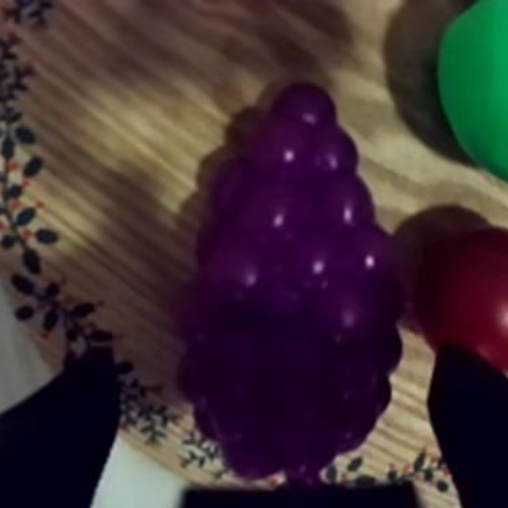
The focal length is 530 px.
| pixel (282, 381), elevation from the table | 54 mm |
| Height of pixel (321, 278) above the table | 47 mm |
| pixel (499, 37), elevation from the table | 52 mm |
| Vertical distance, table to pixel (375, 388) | 51 mm |
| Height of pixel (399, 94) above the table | 0 mm |
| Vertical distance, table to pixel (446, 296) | 36 mm |
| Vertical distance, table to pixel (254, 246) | 44 mm |
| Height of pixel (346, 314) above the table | 50 mm |
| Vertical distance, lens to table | 176 mm |
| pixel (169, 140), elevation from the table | 0 mm |
